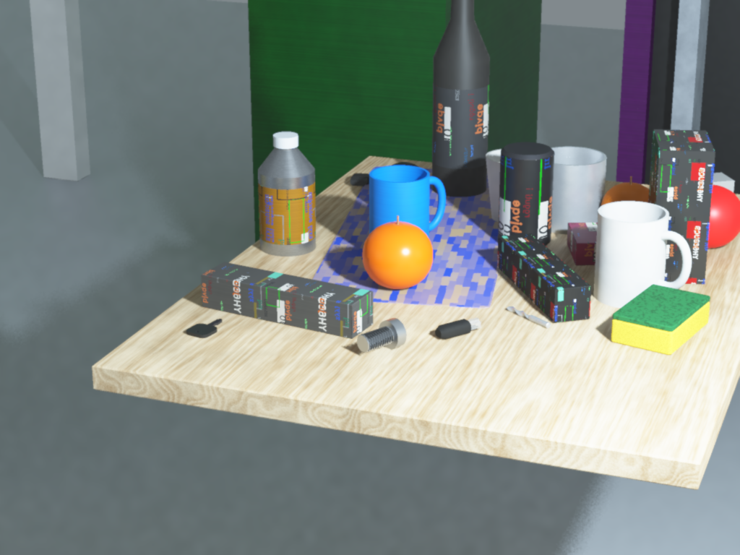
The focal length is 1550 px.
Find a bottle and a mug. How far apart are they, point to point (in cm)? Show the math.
Bottle: at (287, 199), depth ≈ 188.2 cm
Mug: at (634, 251), depth ≈ 172.1 cm
Gap across the image ≈ 39.8 cm
Depth gap = 188.2 - 172.1 = 16.1 cm
Straight-line distance = sqrt(gap across the image^2 + depth gap^2) = sqrt(39.8^2 + 16.1^2) = 42.9 cm
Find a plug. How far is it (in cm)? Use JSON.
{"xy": [360, 179], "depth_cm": 216.8}
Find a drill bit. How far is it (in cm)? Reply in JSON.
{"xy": [530, 317], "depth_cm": 171.0}
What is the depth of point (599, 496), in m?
2.720
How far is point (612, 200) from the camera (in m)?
1.951
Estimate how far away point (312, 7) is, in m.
3.431
